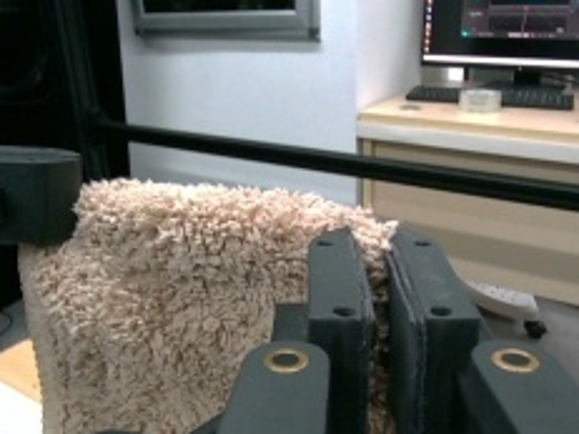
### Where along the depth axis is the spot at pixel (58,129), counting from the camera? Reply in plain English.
The camera is 1617 millimeters from the spot at pixel (58,129).

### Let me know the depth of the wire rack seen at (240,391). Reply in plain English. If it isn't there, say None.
None

